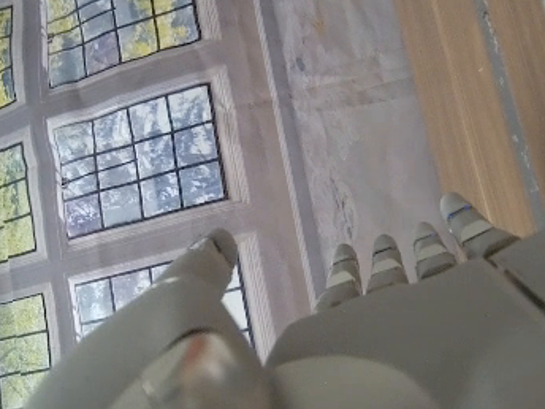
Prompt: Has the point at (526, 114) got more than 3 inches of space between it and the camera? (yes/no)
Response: yes

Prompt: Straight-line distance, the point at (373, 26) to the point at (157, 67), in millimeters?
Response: about 332 millimeters

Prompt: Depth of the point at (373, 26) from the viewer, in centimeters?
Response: about 50.1 centimeters

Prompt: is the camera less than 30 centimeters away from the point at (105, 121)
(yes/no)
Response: no

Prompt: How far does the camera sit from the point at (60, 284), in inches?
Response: about 24.2 inches

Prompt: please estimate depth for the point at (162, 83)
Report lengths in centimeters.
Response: about 57.2 centimeters

